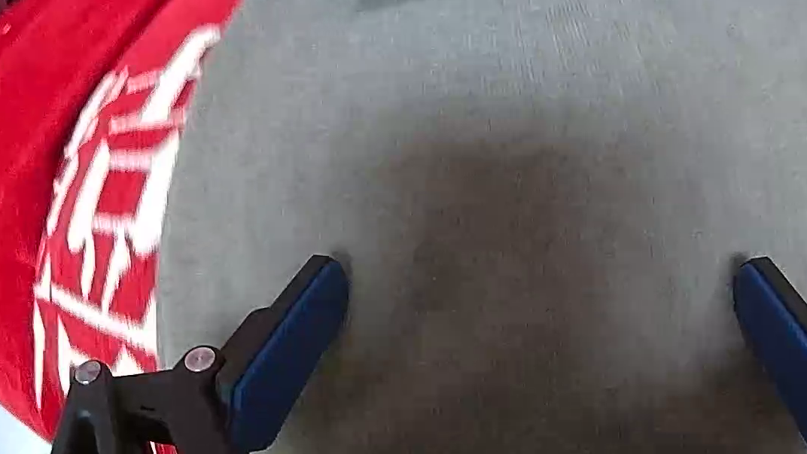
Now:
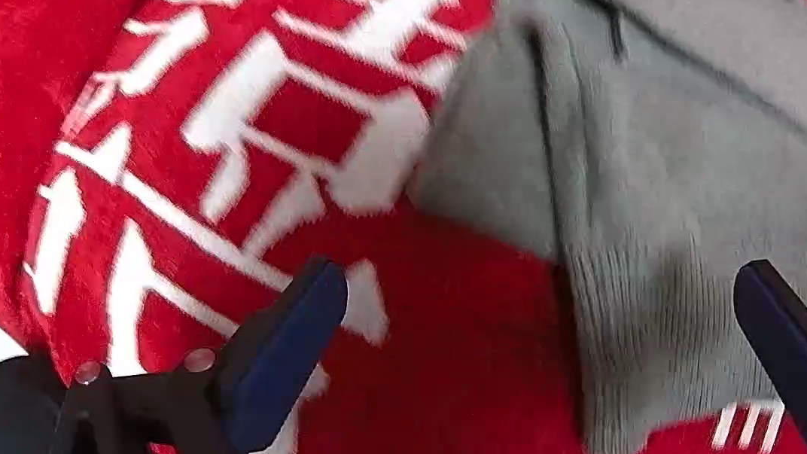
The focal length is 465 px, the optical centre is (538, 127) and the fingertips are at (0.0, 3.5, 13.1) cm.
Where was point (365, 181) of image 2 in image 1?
[148, 222]
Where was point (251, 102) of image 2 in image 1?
[94, 199]
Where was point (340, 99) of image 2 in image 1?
[135, 164]
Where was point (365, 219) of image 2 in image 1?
[150, 254]
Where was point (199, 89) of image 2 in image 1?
[72, 208]
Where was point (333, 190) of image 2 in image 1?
[133, 240]
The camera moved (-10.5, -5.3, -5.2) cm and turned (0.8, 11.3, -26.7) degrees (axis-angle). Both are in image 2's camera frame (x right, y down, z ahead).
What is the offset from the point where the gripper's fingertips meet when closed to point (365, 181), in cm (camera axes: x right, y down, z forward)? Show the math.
Same point in image 1: (148, 222)
Lens distortion: too large to triangulate
Depth by eye ≈ 14.3 cm
Right of the camera ≈ -5.6 cm
Down from the camera ≈ 1.8 cm
Offset = (right, down, depth) − fingertips = (-5.6, 1.8, 14.3) − (0.0, 3.5, 13.1) = (-5.6, -1.7, 1.2) cm
Would closing now pinch that exact spot? no
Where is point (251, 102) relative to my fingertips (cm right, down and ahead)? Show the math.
Same point in image 1: (94, 199)
Lens distortion: too large to triangulate
Depth by eye ≈ 14.1 cm
Right of the camera ≈ -10.1 cm
Down from the camera ≈ -0.9 cm
Offset = (right, down, depth) − fingertips = (-10.1, -0.9, 14.1) − (0.0, 3.5, 13.1) = (-10.1, -4.4, 1.0) cm
Would closing now pinch that exact spot? no
